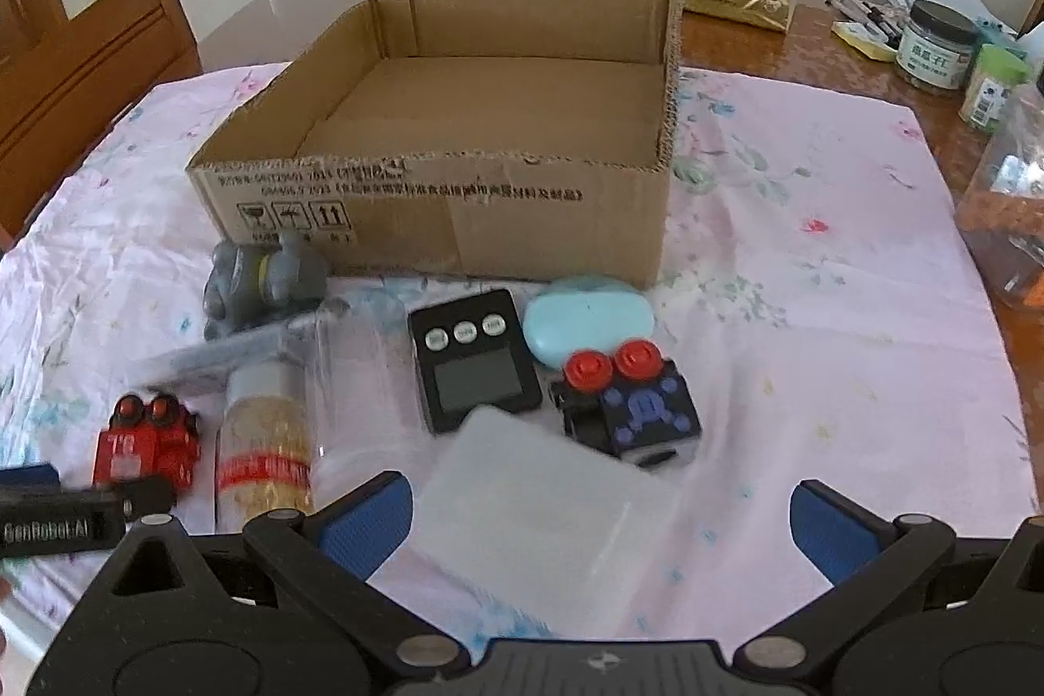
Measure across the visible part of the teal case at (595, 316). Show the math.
True size ≈ 5.8 cm
Edges: (525, 339), (647, 300)
Apparent size = √((647 - 525)² + (339 - 300)²) = 128 px
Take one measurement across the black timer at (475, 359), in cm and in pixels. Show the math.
True size ≈ 5.1 cm
Edges: (418, 374), (526, 346)
Apparent size = √((526 - 418)² + (374 - 346)²) = 112 px
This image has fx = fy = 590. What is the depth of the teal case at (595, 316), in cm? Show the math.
Depth = focal length · true size / apparent size = 590 · 5.8 / 128 = 26.7 cm
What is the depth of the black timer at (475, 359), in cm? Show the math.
Depth = focal length · true size / apparent size = 590 · 5.1 / 112 = 26.9 cm
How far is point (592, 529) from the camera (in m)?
0.187
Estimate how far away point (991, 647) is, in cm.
4.9
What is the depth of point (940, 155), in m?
0.394
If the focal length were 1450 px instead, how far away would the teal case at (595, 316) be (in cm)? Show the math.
Depth = focal length · true size / apparent size = 1450 · 5.8 / 128 = 65.7 cm
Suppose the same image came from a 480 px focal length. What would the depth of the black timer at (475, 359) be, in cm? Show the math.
Depth = focal length · true size / apparent size = 480 · 5.1 / 112 = 21.9 cm
